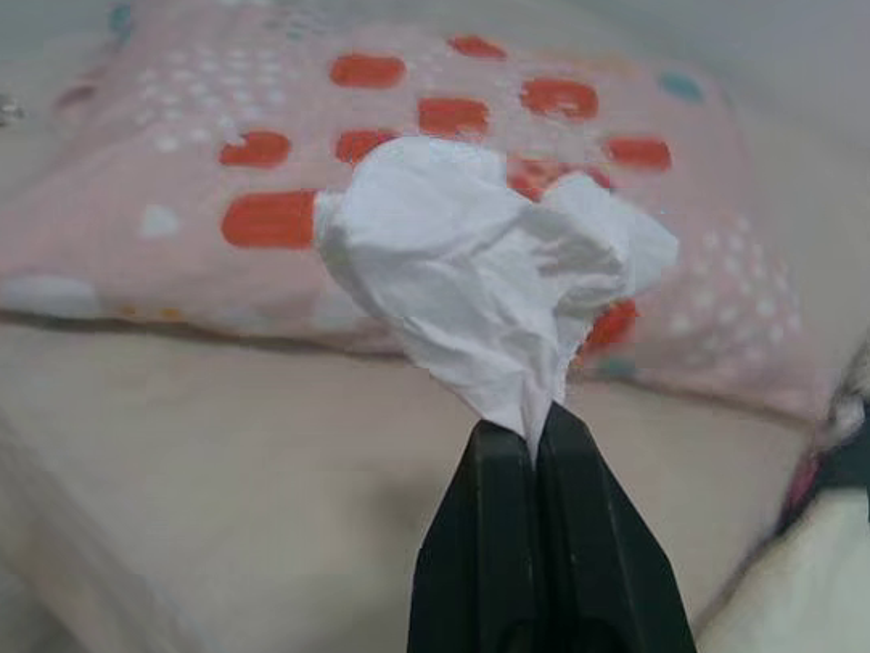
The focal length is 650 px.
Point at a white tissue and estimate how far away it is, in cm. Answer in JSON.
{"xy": [489, 282], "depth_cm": 10.3}
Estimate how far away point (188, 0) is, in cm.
56.7
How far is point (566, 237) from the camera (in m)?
0.107
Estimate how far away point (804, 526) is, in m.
0.407
